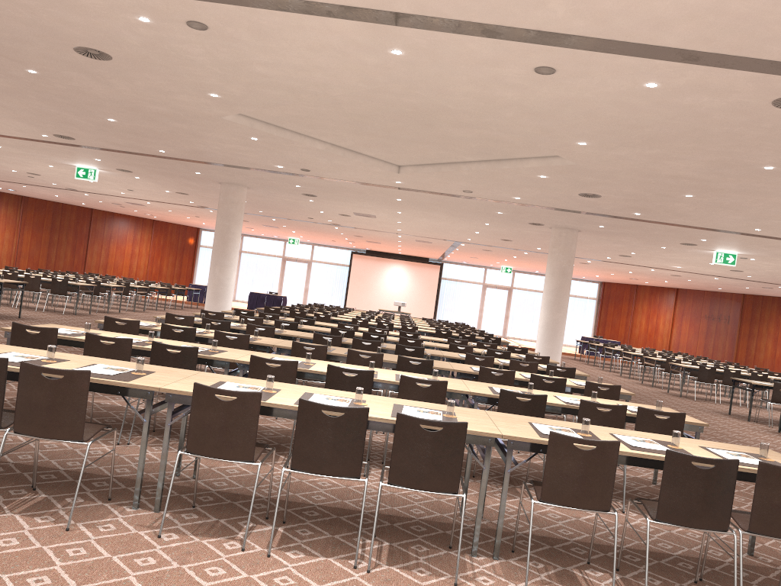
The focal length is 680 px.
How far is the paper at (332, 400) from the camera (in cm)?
482.0
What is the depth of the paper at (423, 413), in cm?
481.4
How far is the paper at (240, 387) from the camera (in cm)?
482.8
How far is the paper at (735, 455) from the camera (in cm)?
475.8
